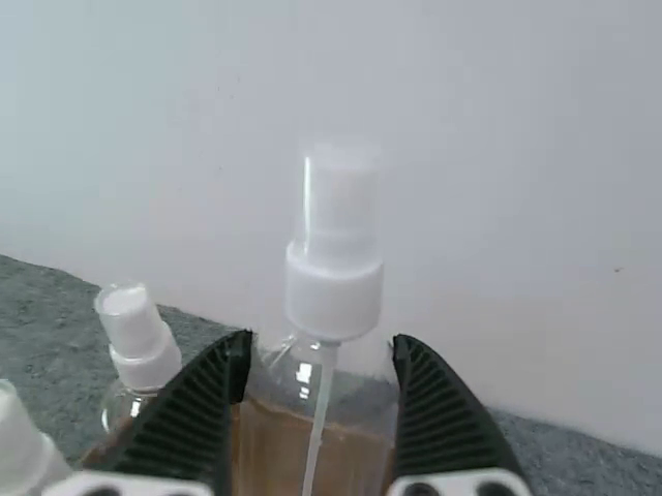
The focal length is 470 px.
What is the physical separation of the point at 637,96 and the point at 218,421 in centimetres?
25.8

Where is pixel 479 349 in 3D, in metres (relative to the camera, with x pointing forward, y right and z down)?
(0.336, 0.100, 0.072)

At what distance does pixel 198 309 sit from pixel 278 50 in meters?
0.218

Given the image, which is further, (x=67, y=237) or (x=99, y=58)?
(x=67, y=237)

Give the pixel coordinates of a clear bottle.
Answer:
[311,393]

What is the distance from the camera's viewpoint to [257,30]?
285 mm

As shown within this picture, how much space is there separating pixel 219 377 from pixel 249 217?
0.243 m

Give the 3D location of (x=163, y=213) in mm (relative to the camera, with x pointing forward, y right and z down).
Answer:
(360, -136, -27)

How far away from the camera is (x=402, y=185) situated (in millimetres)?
298

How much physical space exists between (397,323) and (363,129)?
0.144 metres

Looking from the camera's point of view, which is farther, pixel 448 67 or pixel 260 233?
pixel 260 233

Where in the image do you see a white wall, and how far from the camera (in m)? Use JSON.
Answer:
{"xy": [497, 155], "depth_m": 0.275}

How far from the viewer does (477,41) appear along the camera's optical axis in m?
0.253

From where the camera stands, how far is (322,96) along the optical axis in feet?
0.944

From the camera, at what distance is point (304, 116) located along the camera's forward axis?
0.296 meters

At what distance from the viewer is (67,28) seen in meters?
0.322

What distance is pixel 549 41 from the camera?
0.243m

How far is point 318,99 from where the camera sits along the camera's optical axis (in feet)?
0.948

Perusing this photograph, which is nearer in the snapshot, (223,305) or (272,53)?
(272,53)
